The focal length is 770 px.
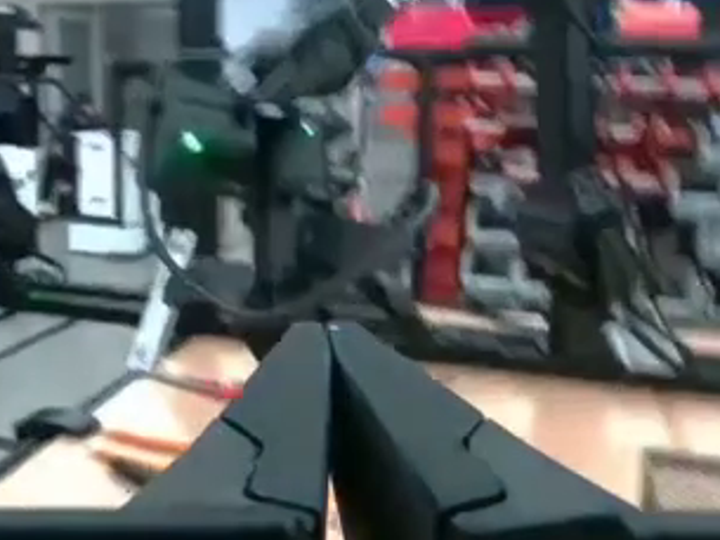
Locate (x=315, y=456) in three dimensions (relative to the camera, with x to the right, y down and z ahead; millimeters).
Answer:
(-4, 16, 68)

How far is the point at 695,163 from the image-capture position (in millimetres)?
2131

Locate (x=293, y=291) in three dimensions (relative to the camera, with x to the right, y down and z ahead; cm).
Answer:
(-4.5, 1.3, 49.8)

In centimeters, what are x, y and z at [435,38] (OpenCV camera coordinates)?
(23.9, -76.1, 251.5)

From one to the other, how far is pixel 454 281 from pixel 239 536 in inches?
98.36

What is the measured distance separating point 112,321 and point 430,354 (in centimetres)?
33.2

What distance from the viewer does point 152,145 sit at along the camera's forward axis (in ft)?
1.515

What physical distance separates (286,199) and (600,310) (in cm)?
33.2

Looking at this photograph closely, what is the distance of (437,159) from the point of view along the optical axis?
2.493m

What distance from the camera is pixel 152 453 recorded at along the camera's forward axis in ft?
1.702

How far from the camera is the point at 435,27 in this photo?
8.300 ft

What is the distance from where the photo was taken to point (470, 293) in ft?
7.912

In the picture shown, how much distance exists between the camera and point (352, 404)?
8.4cm

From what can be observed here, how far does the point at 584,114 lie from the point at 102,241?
137.24 inches

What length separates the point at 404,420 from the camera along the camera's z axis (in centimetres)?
7.5

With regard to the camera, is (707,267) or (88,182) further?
(88,182)

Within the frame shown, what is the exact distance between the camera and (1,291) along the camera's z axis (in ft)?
2.657

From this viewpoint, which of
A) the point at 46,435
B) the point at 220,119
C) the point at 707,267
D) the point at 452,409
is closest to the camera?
the point at 452,409

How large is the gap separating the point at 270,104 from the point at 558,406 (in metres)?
0.339

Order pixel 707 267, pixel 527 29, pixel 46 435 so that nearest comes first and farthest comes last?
pixel 46 435, pixel 527 29, pixel 707 267

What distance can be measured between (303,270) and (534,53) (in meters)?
0.293

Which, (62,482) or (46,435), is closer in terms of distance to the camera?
(62,482)

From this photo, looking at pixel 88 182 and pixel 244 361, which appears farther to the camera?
pixel 88 182
